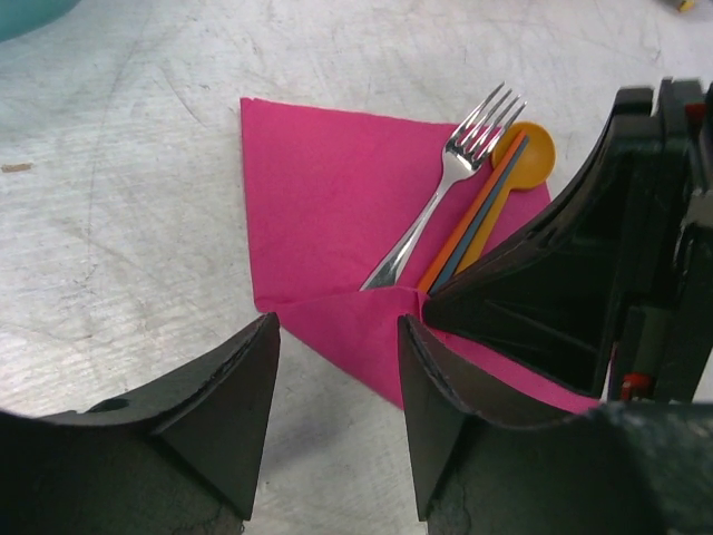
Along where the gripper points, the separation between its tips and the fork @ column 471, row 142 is 0.154 m.
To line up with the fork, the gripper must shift right.
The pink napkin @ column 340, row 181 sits 0.108 m from the gripper's fingertips.
